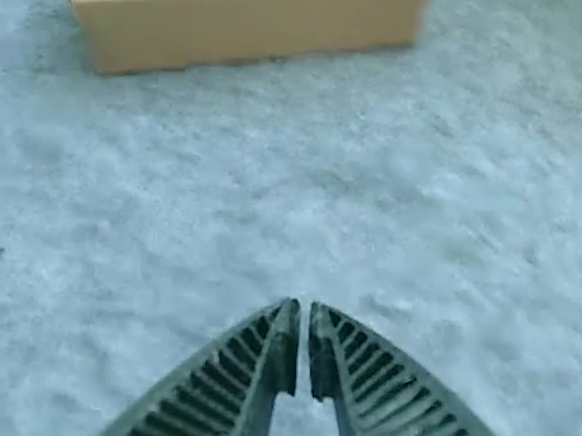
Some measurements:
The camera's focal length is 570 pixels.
more distant: the cardboard box seen at (253, 19) or pixel (193, 324): the cardboard box seen at (253, 19)
pixel (17, 58) compared to pixel (273, 166), nearer: pixel (273, 166)
pixel (193, 423) depth estimate: 92 mm
3D distance between the cardboard box seen at (253, 19) and pixel (193, 423): 198 mm
range to pixel (124, 84): 266 mm
pixel (272, 125) camera depth: 249 mm
pixel (194, 21) distance from lens: 248 mm
